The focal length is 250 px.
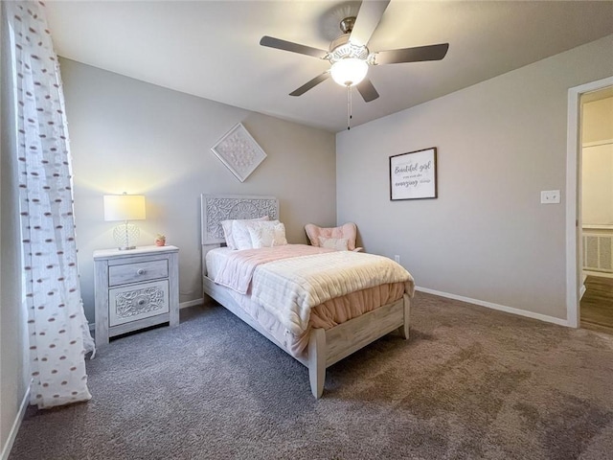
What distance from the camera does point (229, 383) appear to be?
1650 millimetres

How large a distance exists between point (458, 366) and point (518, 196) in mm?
1962

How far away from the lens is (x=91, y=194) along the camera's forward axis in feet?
8.09

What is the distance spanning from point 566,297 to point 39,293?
416 cm

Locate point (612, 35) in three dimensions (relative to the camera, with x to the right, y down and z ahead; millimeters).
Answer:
(2552, -1618, 2053)

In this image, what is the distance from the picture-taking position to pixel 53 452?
3.84ft

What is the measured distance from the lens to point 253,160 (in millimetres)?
3533

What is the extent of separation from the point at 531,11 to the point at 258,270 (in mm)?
2800

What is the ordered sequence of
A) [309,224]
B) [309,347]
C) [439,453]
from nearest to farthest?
[439,453], [309,347], [309,224]

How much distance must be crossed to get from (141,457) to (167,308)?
1497 millimetres

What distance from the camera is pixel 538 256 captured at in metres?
2.53

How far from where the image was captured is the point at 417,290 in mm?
3514

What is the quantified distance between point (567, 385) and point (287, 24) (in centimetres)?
317

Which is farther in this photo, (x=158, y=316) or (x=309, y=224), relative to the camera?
(x=309, y=224)

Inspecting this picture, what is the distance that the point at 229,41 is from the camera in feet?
6.86

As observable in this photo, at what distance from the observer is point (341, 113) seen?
3.62m

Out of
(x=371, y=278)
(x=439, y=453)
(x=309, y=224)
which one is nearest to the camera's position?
(x=439, y=453)

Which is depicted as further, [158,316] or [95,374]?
[158,316]

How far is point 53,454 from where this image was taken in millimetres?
1160

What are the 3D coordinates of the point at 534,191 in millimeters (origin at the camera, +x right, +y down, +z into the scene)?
(2342, -398, 2523)

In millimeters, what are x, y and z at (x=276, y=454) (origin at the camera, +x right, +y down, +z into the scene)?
(-142, 1054, 1155)

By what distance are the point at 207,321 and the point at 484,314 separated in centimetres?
298

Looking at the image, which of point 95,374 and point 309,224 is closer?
point 95,374
